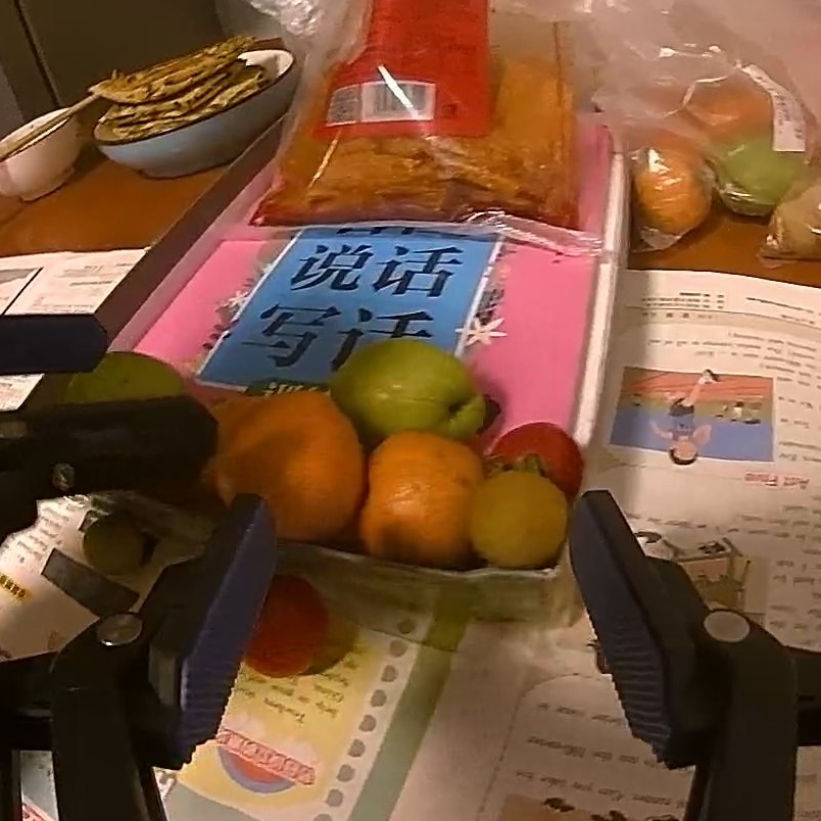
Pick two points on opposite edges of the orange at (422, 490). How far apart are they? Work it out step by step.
True span ≈ 3.5 cm
Opposite edges: (411, 563), (432, 434)
Span in pixels = √((432 − 411)² + (563 − 434)²) = 131 px
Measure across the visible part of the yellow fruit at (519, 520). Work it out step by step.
True span ≈ 2.4 cm
Opposite edges: (519, 471), (519, 568)
Span in pixels = 568 − 471 = 97 px
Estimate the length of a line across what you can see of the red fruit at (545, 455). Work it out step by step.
True span ≈ 2.6 cm
Opposite edges: (498, 438), (583, 469)
Span in pixels = √((583 − 498)² + (469 − 438)²) = 90 px
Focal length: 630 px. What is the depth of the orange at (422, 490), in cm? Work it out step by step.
Distance = focal length × true span / span in pixels = 630 × 3.5 / 131 = 16.8 cm
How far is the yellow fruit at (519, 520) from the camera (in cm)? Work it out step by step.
Distance = focal length × true span / span in pixels = 630 × 2.4 / 97 = 15.6 cm
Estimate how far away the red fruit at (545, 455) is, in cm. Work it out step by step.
Distance = focal length × true span / span in pixels = 630 × 2.6 / 90 = 18.2 cm
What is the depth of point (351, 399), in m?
0.20
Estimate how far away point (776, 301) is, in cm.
24.8
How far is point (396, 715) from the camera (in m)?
0.16
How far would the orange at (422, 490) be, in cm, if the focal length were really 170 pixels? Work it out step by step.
Distance = focal length × true span / span in pixels = 170 × 3.5 / 131 = 4.5 cm
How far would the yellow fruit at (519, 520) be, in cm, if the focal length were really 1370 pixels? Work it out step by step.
Distance = focal length × true span / span in pixels = 1370 × 2.4 / 97 = 33.9 cm
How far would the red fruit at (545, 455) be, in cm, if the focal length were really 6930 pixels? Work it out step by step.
Distance = focal length × true span / span in pixels = 6930 × 2.6 / 90 = 200.2 cm
